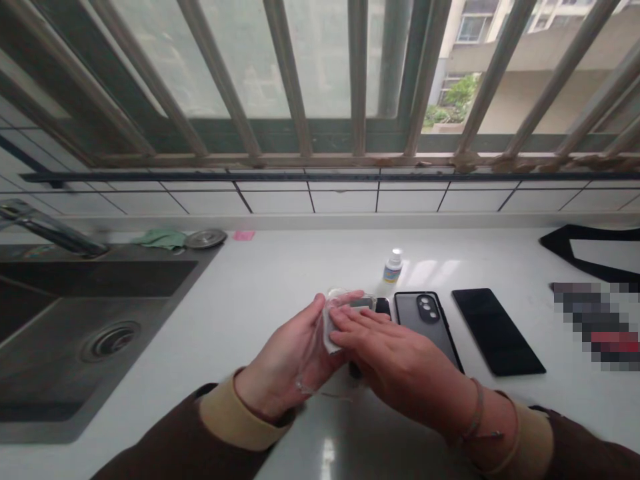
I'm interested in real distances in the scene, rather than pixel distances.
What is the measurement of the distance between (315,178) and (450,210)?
0.331 meters

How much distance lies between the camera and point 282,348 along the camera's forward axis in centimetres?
22.4

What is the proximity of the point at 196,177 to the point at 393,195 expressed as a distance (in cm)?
41.1

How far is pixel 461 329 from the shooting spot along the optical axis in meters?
0.297

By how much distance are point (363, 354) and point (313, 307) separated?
0.304 feet

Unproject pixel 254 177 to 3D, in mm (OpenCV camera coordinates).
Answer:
(-127, -167, 464)

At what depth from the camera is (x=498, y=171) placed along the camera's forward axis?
1.213 feet

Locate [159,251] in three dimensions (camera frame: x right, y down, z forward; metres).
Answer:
(-0.367, 0.037, 0.582)

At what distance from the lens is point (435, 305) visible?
33.6 centimetres

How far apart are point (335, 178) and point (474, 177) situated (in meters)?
0.283

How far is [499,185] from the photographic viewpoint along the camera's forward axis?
393 mm

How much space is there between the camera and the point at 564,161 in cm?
33.7

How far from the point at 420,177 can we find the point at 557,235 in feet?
1.294

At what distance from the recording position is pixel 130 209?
1.908 feet

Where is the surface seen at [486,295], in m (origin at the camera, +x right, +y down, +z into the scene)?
(0.295, 0.133, 0.332)

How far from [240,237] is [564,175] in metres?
0.730

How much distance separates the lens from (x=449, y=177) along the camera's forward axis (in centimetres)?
39.8

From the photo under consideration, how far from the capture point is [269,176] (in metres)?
0.454
